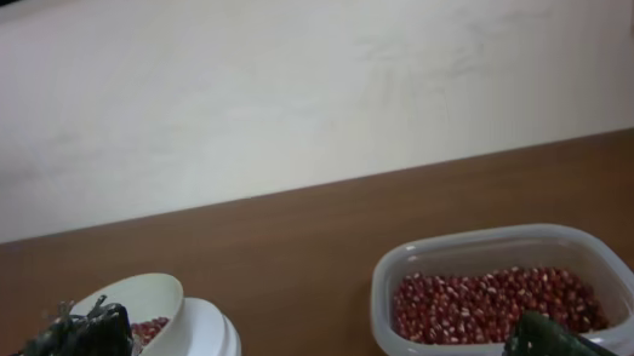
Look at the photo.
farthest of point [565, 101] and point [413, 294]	point [565, 101]
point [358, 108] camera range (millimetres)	597
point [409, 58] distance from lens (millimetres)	559
